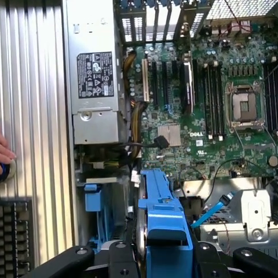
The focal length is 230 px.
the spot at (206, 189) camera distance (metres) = 0.480
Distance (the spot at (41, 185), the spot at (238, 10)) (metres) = 0.519
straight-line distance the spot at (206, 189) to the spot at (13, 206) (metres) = 0.403
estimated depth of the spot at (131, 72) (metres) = 0.471
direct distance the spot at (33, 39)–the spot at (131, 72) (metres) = 0.237
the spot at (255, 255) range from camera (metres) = 0.102
